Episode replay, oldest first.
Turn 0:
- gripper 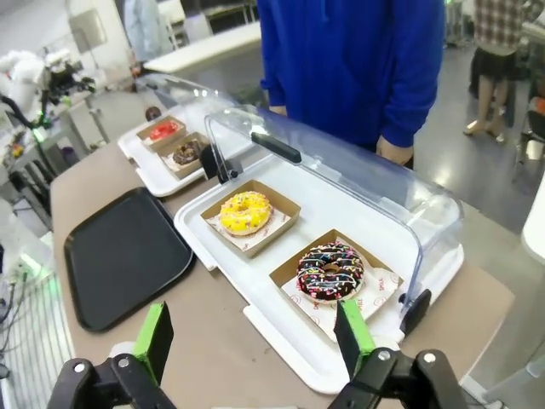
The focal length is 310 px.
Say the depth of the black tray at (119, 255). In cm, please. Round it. 58 cm.
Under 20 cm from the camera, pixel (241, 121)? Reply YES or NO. NO.
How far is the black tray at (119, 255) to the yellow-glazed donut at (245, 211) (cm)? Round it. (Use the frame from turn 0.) 29 cm.
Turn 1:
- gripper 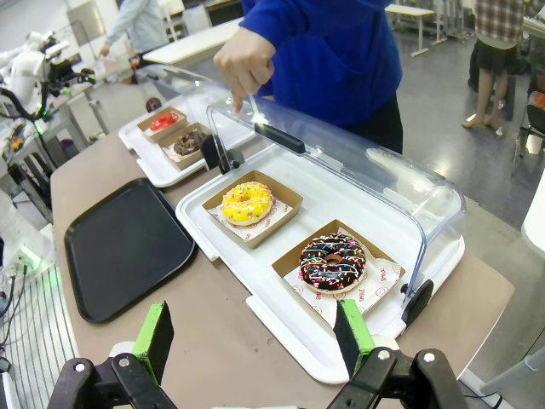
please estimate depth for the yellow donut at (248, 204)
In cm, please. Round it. 53 cm.
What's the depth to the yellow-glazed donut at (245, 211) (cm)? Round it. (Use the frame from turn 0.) 54 cm.
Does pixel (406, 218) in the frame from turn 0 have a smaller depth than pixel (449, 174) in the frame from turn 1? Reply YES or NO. YES.
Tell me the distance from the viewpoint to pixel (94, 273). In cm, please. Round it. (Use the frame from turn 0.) 56 cm.
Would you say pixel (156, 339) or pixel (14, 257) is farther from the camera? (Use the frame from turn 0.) Pixel (14, 257).
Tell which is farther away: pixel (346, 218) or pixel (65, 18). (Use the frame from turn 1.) Pixel (65, 18).
